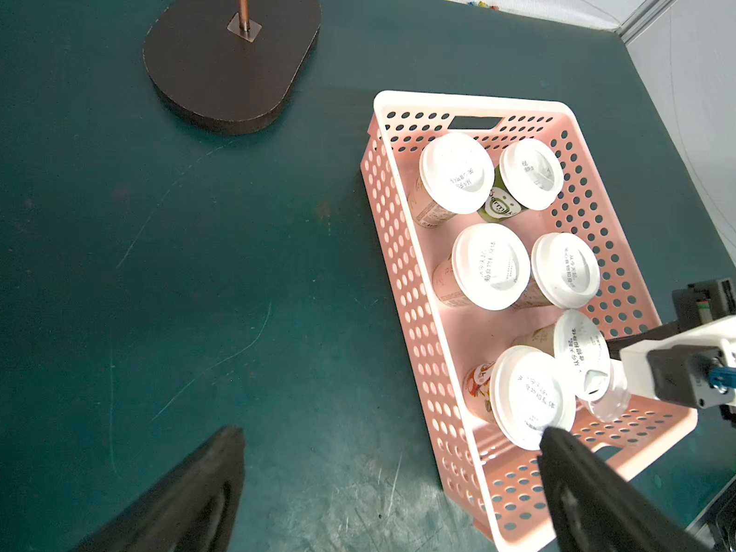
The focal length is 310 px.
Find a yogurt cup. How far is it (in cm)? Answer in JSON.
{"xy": [483, 275], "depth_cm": 26.1}
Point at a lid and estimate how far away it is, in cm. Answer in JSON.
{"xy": [532, 177], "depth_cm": 31.7}
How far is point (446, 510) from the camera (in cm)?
26.9
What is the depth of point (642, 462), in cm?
25.5
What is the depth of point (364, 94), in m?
0.36
